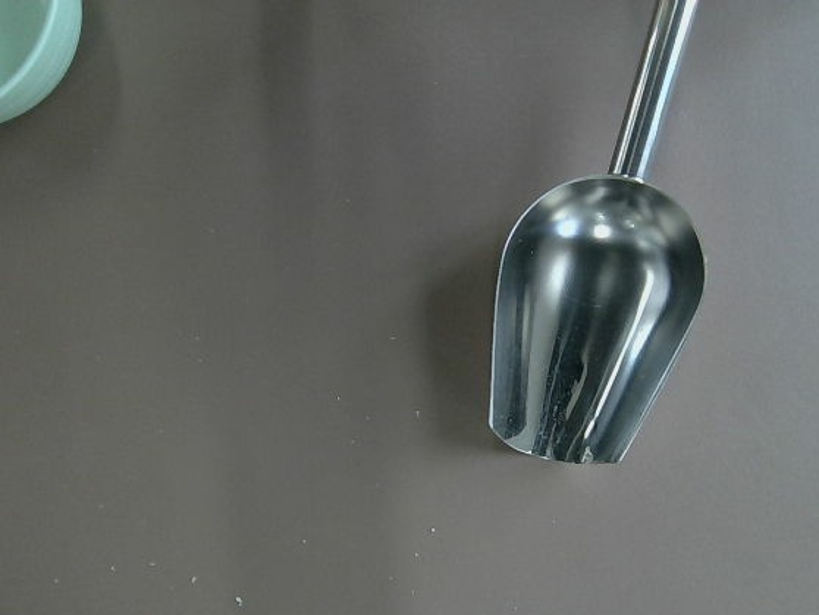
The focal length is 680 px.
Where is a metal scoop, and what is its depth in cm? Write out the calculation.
Pixel: (602, 272)
Edge pixels: (518, 221), (695, 236)
Apparent size = sqrt((695 - 518)^2 + (236 - 221)^2) = 178 px
True size: about 8.3 cm
Depth = focal length * true size / apparent size = 680 * 8.3 / 178 = 31.7 cm
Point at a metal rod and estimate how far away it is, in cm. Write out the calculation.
Pixel: (650, 109)
Edge pixels: (634, 81), (669, 91)
Apparent size = sqrt((669 - 634)^2 + (91 - 81)^2) = 36 px
True size: about 1.7 cm
Depth = focal length * true size / apparent size = 680 * 1.7 / 36 = 32.1 cm
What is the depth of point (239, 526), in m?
0.37
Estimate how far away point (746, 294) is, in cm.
36.1
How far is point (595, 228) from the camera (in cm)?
33.6
